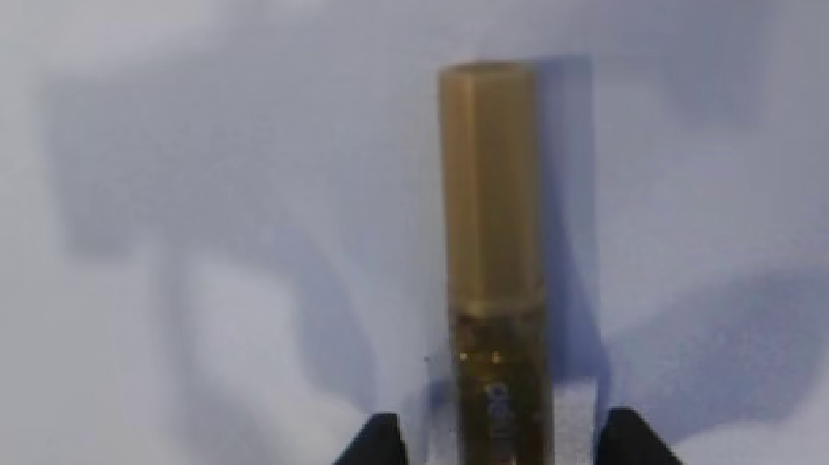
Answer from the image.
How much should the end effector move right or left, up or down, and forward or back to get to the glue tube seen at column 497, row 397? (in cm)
0.0cm to the right; 1.2cm up; 0.9cm back
